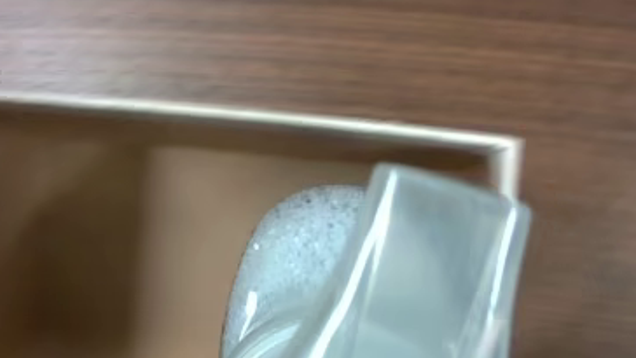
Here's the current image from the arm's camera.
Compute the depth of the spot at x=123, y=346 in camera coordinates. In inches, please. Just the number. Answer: 9.8
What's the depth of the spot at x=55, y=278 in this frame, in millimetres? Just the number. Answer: 253
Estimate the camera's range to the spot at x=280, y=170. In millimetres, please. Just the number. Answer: 241
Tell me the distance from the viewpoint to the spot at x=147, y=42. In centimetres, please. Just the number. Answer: 25.4
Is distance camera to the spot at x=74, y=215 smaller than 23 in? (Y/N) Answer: Y.
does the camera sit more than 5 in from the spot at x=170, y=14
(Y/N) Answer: Y.
